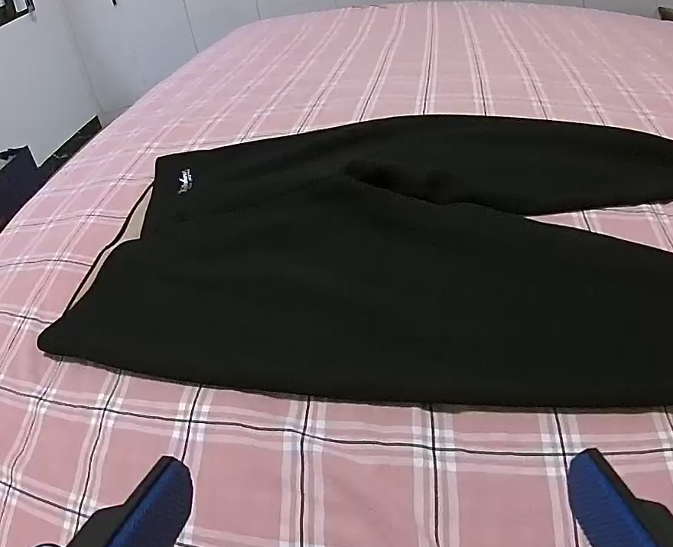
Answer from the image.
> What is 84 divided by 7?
84 divided by 7 is 12.
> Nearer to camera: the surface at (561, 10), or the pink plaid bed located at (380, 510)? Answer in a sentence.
Comparing the surface at (561, 10) and the pink plaid bed located at (380, 510), the smaller distance from the camera belongs to the pink plaid bed located at (380, 510).
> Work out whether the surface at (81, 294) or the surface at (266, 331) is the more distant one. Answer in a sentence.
Comparing the surface at (81, 294) with the surface at (266, 331), the object at greater depth is the surface at (81, 294).
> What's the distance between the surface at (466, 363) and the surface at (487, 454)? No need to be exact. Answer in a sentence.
A string stretched from the surface at (466, 363) to the surface at (487, 454) would measure 66 millimetres.
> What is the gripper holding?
Nothing
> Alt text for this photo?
A pair of black trousers lies flat on a pink plaid bedspread, with two blue-and-black gripper fingers at the bottom edge.
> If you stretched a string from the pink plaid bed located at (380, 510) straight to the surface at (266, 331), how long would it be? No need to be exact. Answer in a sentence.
The pink plaid bed located at (380, 510) and the surface at (266, 331) are 163 millimetres apart.
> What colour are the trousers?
Black
